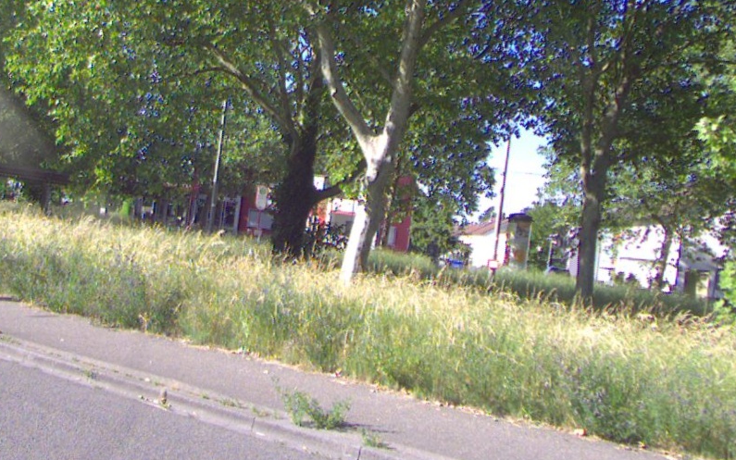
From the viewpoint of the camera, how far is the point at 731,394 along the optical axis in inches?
355

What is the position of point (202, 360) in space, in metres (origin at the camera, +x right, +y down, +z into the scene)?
(-1.81, 1.38, 9.88)

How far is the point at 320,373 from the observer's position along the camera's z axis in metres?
9.95

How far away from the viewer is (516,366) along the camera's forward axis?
953 centimetres

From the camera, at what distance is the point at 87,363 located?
882 cm

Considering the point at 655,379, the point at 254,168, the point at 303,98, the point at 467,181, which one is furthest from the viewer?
the point at 254,168

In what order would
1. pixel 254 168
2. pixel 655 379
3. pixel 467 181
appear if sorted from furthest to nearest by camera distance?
pixel 254 168 > pixel 467 181 > pixel 655 379

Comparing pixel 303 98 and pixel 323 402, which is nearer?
pixel 323 402

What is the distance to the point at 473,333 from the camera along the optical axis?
1104cm

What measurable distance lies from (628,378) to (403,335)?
2332 mm

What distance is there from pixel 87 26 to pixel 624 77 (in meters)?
19.6

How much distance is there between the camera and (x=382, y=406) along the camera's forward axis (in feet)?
28.5

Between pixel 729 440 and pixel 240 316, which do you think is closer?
pixel 729 440

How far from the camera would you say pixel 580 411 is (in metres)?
8.78

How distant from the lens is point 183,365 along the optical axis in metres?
9.41

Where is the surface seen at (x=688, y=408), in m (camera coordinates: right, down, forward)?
(2.67, 1.47, 8.46)

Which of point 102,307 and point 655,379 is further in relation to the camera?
point 102,307

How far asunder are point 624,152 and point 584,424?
30.6 m

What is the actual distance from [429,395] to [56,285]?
5.81 m

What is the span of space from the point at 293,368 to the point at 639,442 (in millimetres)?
3505

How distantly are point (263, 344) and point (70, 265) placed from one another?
4184 millimetres

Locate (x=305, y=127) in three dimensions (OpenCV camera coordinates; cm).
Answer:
(-217, -335, 3118)

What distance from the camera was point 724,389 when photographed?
29.3ft
